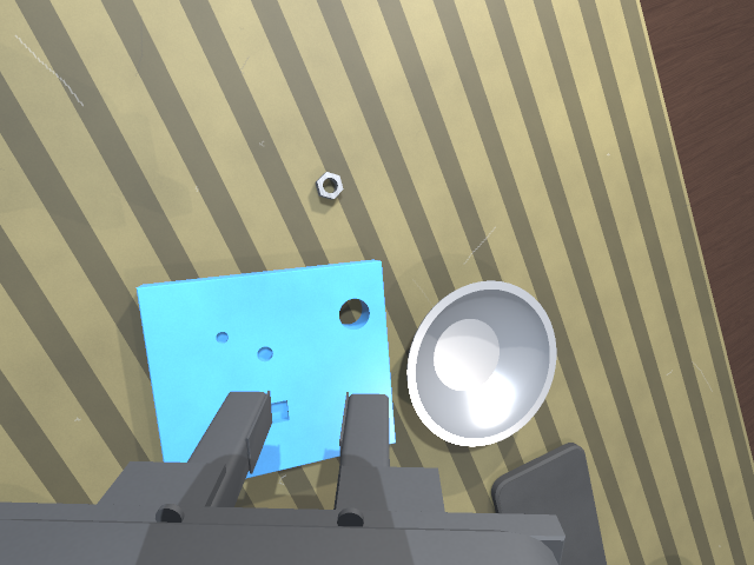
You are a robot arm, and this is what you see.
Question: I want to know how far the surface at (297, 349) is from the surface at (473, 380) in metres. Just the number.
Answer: 0.117

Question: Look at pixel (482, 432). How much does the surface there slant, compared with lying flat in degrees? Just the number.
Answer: 59

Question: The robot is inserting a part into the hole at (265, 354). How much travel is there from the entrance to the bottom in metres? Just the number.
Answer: 0.004

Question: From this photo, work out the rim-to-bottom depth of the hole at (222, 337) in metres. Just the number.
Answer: 0.004

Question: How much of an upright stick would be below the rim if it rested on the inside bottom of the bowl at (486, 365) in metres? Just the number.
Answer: 0.022

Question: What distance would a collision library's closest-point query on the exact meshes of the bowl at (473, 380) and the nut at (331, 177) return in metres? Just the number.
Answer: 0.080

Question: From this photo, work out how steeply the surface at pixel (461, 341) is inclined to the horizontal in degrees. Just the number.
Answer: 0

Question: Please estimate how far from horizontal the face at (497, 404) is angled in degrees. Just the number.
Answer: 42

